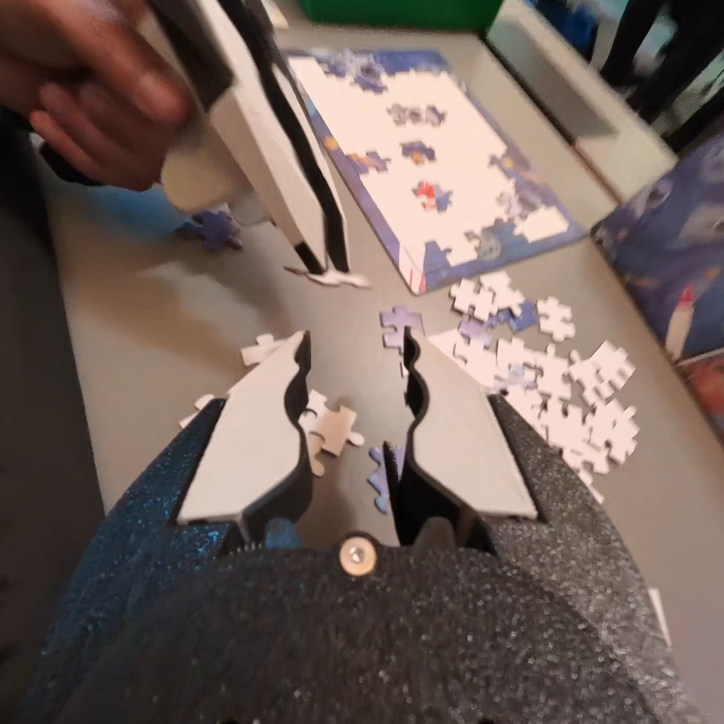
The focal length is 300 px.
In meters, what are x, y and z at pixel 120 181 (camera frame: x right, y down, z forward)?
(-0.129, -0.096, 0.162)

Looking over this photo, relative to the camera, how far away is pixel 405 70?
343mm

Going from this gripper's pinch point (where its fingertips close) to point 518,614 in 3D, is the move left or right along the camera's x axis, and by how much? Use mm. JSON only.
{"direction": "right", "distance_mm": 24}

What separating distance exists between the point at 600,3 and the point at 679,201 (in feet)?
8.746

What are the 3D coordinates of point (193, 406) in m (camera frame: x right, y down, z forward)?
(-0.092, 0.024, 0.166)

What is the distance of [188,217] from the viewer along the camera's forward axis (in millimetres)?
210

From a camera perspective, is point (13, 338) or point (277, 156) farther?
point (13, 338)

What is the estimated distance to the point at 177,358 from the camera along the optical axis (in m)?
0.174

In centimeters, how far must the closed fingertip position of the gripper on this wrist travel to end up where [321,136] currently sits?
22.5

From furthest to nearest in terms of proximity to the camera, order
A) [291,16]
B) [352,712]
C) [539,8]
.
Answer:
[539,8] → [291,16] → [352,712]

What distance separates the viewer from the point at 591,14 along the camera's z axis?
62.98 inches

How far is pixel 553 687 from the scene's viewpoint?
3.9 cm

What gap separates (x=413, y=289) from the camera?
229 millimetres

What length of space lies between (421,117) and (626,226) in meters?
0.227

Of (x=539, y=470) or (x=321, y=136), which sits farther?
(x=321, y=136)

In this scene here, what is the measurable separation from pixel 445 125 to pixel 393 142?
76mm

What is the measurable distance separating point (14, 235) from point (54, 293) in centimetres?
3.7

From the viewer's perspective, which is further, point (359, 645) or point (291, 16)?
point (291, 16)

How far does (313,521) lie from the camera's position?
15.8cm

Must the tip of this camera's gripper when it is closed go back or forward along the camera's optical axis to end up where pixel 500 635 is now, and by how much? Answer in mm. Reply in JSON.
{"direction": "back", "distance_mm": 109}

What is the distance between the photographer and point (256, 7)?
0.452 feet

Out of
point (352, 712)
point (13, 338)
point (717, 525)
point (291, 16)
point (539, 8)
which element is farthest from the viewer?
point (539, 8)

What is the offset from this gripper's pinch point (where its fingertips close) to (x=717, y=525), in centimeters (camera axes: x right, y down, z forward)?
(24.8, 12.8, 5.9)

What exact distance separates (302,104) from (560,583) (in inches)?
8.57

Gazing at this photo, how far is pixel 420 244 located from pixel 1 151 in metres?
0.275

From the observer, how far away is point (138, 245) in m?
0.195

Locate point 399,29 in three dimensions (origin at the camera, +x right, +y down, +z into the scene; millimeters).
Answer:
(47, -414, 378)
